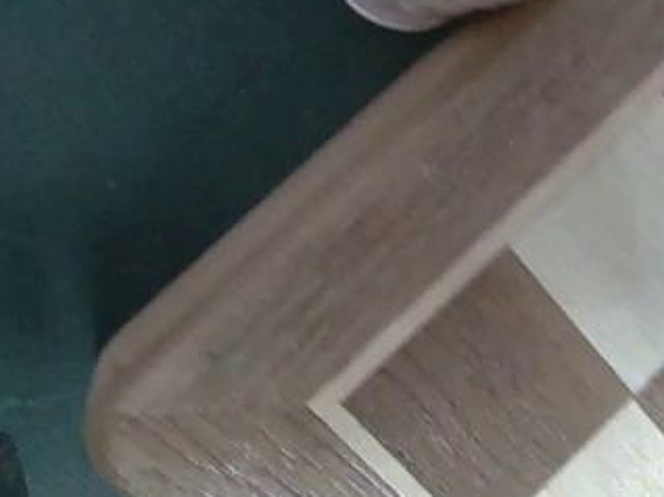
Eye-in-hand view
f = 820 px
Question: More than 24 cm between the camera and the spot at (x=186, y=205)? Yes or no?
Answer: no

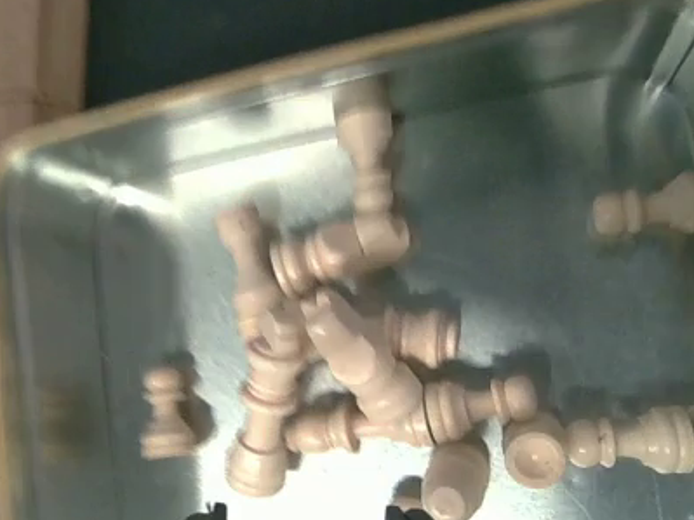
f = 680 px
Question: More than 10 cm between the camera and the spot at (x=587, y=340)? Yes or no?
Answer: yes

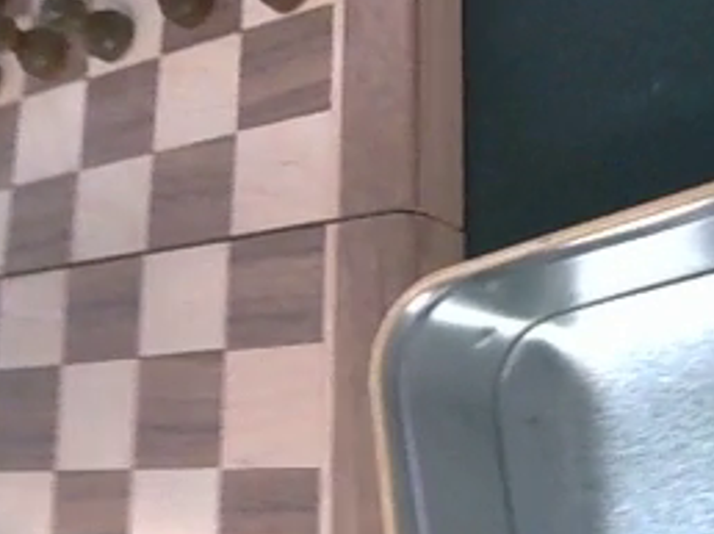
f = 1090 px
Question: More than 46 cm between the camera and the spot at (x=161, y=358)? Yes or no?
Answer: no

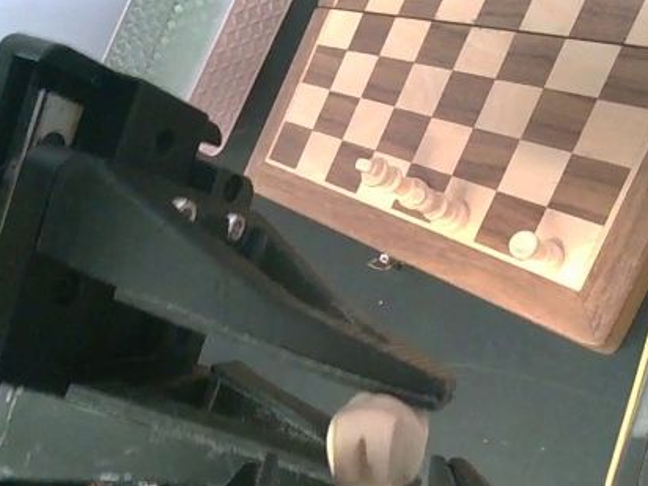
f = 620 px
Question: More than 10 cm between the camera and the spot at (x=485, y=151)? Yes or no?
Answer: yes

